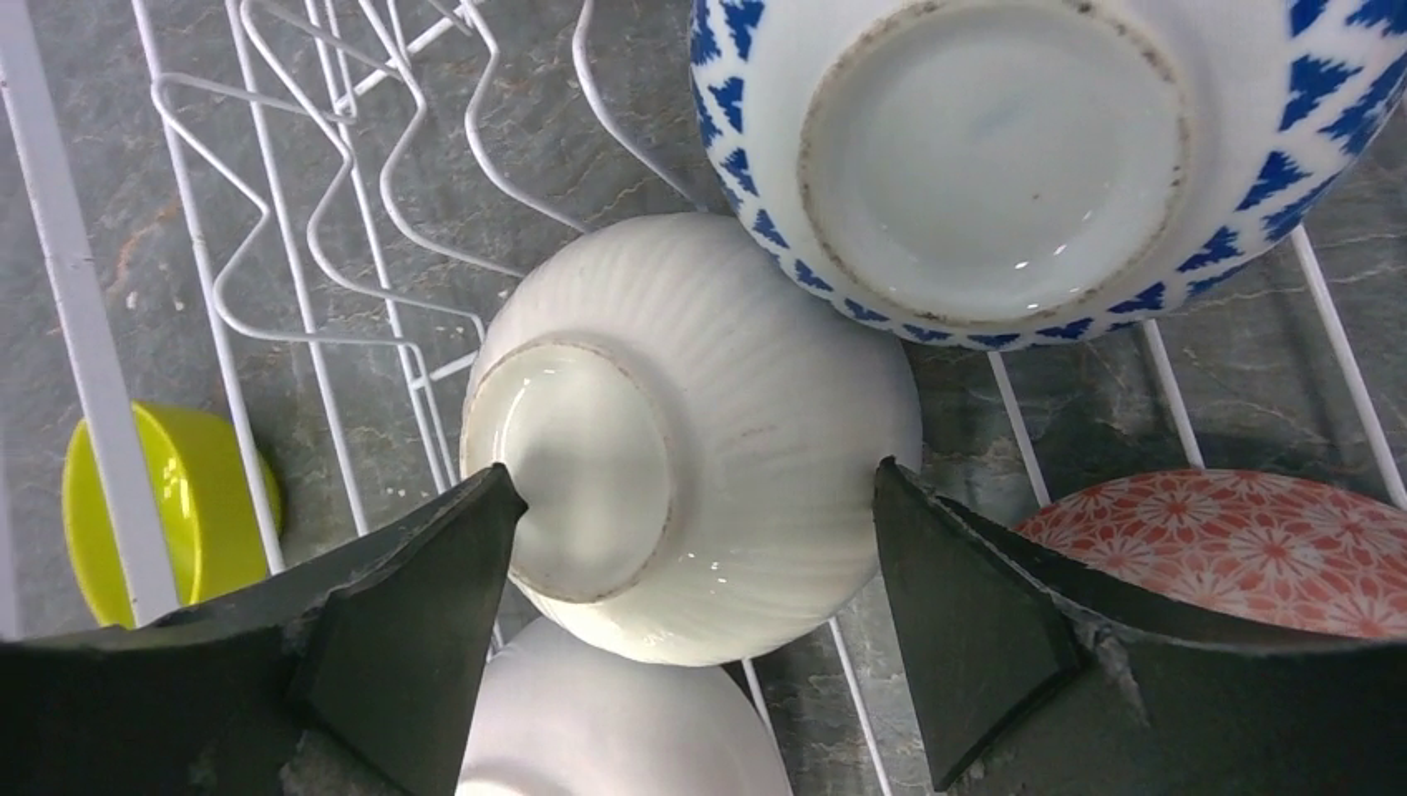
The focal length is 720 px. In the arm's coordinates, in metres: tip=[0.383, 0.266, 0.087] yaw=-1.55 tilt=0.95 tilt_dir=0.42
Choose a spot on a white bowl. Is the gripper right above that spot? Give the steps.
White bowl: pixel (691, 413)
Spot straight below the gripper: (692, 481)
Error right in the picture ~ 0.004 m
Error up in the picture ~ 0.014 m
Picture right, in the arm's axes = (cos(yaw), sin(yaw)) = (cos(-1.55), sin(-1.55)) = (0.021, -1.000)
Picture up, in the arm's axes = (-sin(yaw), cos(yaw)) = (1.000, 0.021)
Move = error right * picture right + error up * picture up = 0.004 * (0.021, -1.000) + 0.014 * (1.000, 0.021) = (0.014, -0.004) m
New position = tip + move = (0.383, 0.266) + (0.014, -0.004) = (0.397, 0.262) m
Length of the move = sqrt(0.014**2 + (-0.004)**2) = 0.015 m
Lined up (within 0.02 m)? 0.015 < 0.02, so yes
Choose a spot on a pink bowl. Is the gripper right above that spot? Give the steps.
Pink bowl: pixel (1273, 548)
Spot straight below the gripper: (692, 481)
Error right in the picture ~ 0.100 m
Error up in the picture ~ -0.007 m
Picture right, in the arm's axes = (cos(yaw), sin(yaw)) = (cos(-1.55), sin(-1.55)) = (0.021, -1.000)
Picture up, in the arm's axes = (-sin(yaw), cos(yaw)) = (1.000, 0.021)
Move = error right * picture right + error up * picture up = 0.100 * (0.021, -1.000) + (-0.007) * (1.000, 0.021) = (-0.005, -0.100) m
New position = tip + move = (0.383, 0.266) + (-0.005, -0.100) = (0.378, 0.166) m
Length of the move = sqrt((-0.005)**2 + (-0.100)**2) = 0.100 m
Lined up (within 0.02 m)? 0.100 >= 0.02, so no
